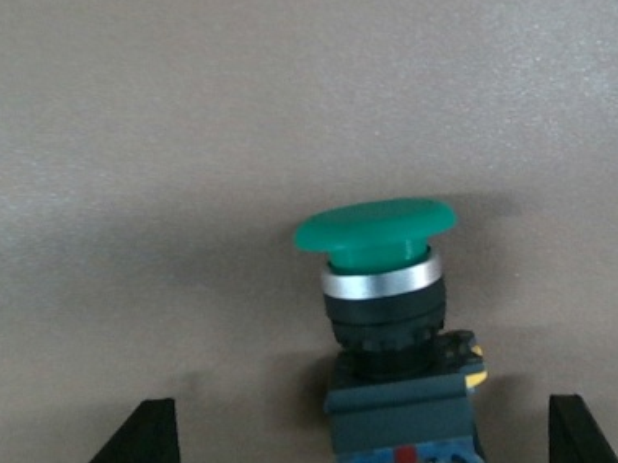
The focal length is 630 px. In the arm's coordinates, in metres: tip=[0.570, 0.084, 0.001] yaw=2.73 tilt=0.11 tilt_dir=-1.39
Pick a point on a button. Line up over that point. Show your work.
Button: at (388, 341)
Spot straight below the gripper: (363, 408)
Offset right in the picture ≈ 0.009 m
Offset up in the picture ≈ 0.025 m
Picture right, in the arm's axes = (cos(yaw), sin(yaw)) = (cos(2.73), sin(2.73)) = (-0.916, 0.400)
Picture up, in the arm's axes = (-sin(yaw), cos(yaw)) = (-0.400, -0.916)
Move = offset right * picture right + offset up * picture up = 0.009 * (-0.916, 0.400) + 0.025 * (-0.400, -0.916) = (-0.018, -0.019) m
Target = tip + move = (0.570, 0.084) + (-0.018, -0.019) = (0.552, 0.065) m
Length of the move = sqrt((-0.018)^2 + (-0.019)^2) = 0.026 m
Lined up to begin with (within 0.02 m)? 0.026 >= 0.02, so no
